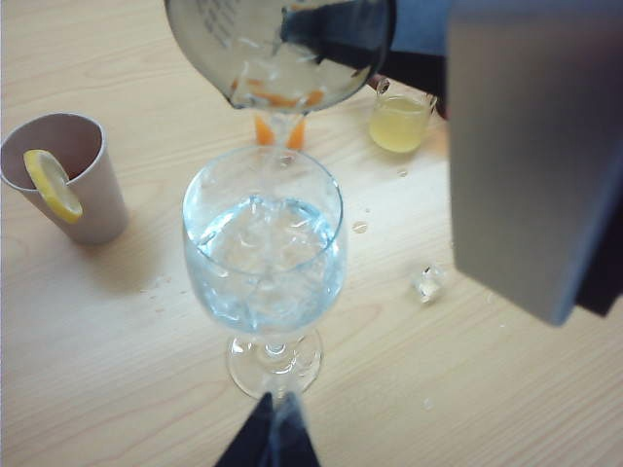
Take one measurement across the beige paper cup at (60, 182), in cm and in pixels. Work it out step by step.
Real span ≈ 10.3 cm
Edge pixels: (42, 115), (77, 241)
Span in pixels = √((77 − 42)² + (241 − 115)²) = 131 px
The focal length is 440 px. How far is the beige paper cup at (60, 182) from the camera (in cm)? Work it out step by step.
Depth = focal length × real span ÷ span in pixels = 440 × 10.3 ÷ 131 = 34.6 cm
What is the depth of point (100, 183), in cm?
33.5
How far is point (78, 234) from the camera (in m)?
0.37
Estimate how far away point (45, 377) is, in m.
0.33
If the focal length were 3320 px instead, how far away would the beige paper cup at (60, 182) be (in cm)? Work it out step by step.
Depth = focal length × real span ÷ span in pixels = 3320 × 10.3 ÷ 131 = 261.0 cm
